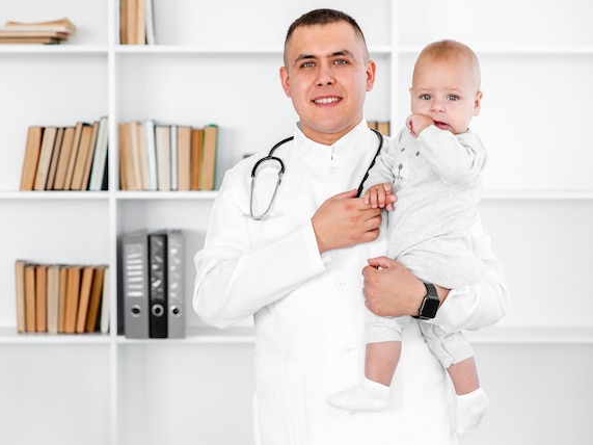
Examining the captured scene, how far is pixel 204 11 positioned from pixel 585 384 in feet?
6.84

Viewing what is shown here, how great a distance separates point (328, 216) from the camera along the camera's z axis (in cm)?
171

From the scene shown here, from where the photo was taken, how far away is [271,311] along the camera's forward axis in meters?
1.82

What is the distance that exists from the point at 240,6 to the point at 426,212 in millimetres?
1860

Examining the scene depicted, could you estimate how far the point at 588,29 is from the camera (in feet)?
11.0

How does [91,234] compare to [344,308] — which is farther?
[91,234]

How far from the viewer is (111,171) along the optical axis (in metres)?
3.12

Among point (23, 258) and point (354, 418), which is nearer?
point (354, 418)

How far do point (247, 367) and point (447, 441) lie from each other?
1.72 m

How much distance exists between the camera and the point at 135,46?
312 cm

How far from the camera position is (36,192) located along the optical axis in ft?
10.3

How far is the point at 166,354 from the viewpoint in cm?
344

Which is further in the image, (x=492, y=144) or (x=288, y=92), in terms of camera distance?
(x=492, y=144)

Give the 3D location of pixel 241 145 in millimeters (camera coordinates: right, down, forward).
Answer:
(-214, -301, 3368)

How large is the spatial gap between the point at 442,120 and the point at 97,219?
1.95 m

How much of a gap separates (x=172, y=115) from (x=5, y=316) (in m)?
1.02

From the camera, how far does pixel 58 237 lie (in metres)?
3.38

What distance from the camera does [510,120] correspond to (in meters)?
3.36

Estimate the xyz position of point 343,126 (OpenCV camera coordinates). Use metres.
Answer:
(0.10, -0.20, 1.83)

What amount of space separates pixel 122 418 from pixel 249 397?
51 centimetres

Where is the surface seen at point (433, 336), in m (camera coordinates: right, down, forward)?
(0.28, 0.23, 1.79)
